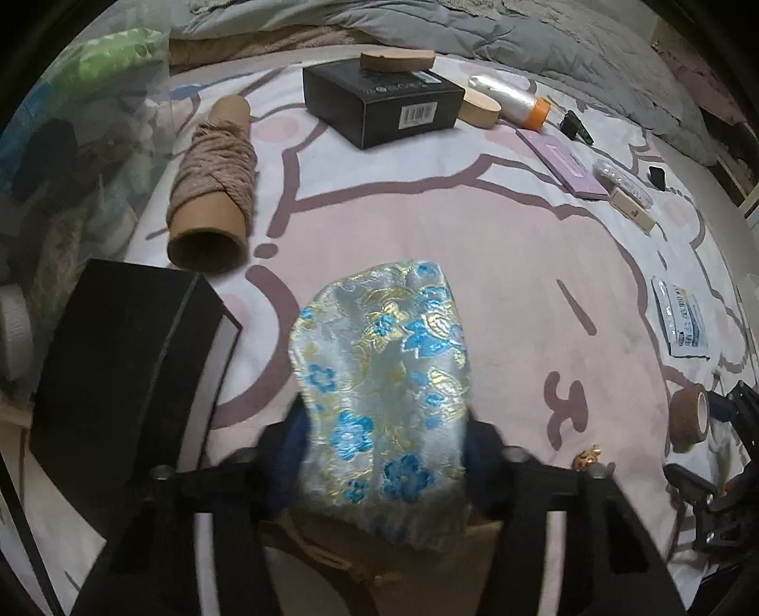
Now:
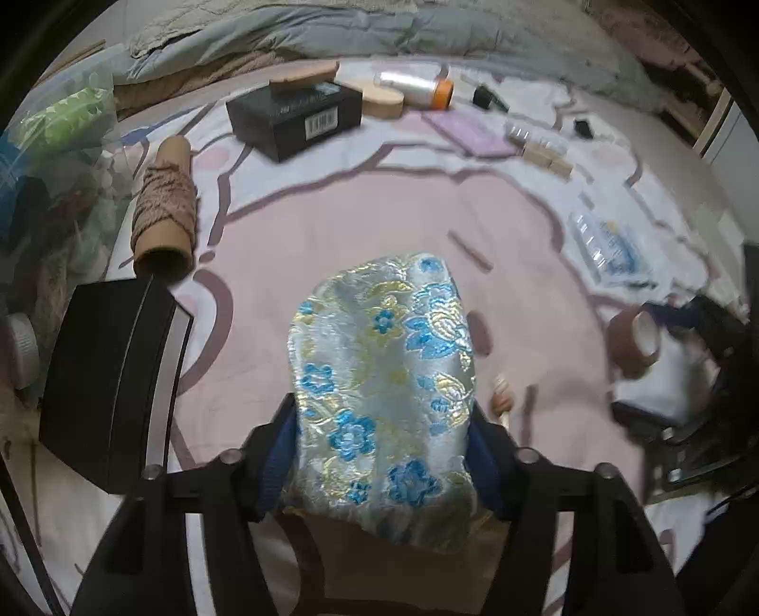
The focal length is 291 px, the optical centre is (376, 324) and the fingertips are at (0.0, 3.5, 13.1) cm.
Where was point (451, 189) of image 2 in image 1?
[555, 226]
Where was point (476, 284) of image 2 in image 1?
[579, 345]
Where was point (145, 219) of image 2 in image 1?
[190, 187]
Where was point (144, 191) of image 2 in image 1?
[192, 152]
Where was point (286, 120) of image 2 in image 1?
[383, 101]
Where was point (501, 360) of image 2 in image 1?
[592, 434]
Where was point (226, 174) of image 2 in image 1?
[293, 150]
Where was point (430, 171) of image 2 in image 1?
[532, 199]
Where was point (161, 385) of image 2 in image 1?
[198, 408]
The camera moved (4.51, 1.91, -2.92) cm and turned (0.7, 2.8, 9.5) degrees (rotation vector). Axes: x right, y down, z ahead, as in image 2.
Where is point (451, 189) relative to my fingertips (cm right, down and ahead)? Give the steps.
Match in image 1: (555, 226)
Lens distortion: too large to triangulate
Depth by eye ≈ 20.1 cm
Right of the camera ≈ 5.7 cm
Down from the camera ≈ -10.4 cm
Offset = (right, down, depth) - fingertips = (5.7, -10.4, 20.1) - (0.0, 3.5, 13.1) = (5.7, -13.9, 7.0) cm
Between the fingers? no
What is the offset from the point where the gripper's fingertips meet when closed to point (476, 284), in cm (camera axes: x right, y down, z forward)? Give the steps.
Match in image 1: (579, 345)
Lens distortion: too large to triangulate
Depth by eye ≈ 16.3 cm
Right of the camera ≈ 5.9 cm
Down from the camera ≈ -2.4 cm
Offset = (right, down, depth) - fingertips = (5.9, -2.4, 16.3) - (0.0, 3.5, 13.1) = (5.9, -5.9, 3.2) cm
Between the fingers? no
